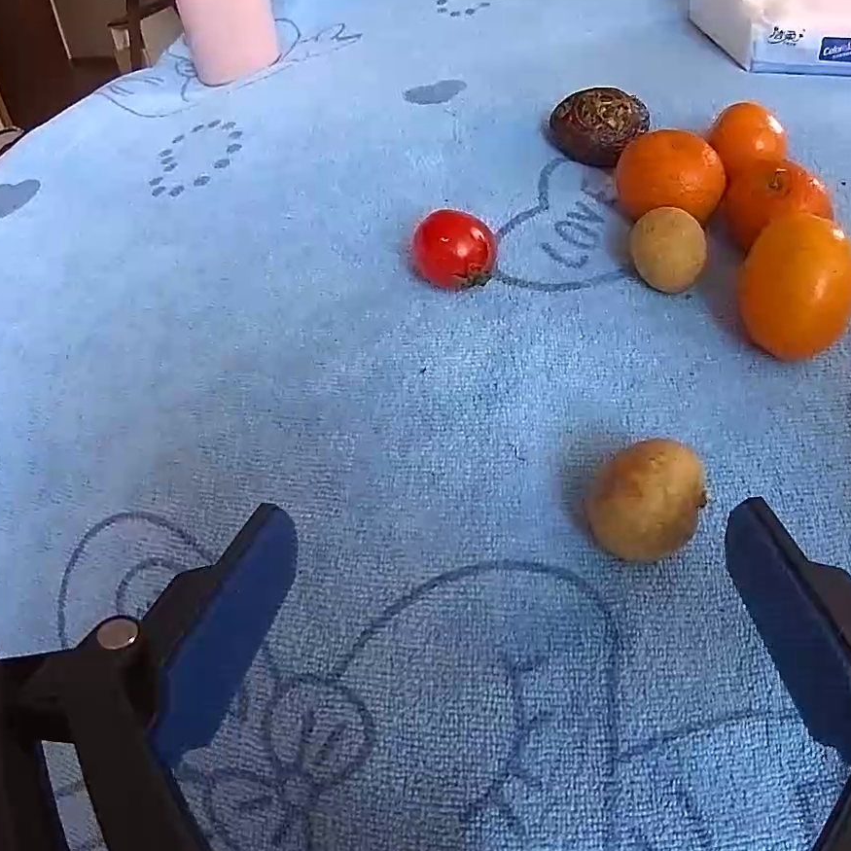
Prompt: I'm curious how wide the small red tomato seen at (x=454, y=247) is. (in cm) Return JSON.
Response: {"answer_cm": 2.6}

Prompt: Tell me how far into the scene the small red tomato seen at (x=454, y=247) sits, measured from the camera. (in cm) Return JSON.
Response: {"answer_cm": 18.3}

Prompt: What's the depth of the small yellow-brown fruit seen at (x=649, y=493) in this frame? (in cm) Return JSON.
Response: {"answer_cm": 12.0}

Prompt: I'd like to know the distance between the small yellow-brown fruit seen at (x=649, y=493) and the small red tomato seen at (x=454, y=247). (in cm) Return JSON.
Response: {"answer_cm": 9.9}

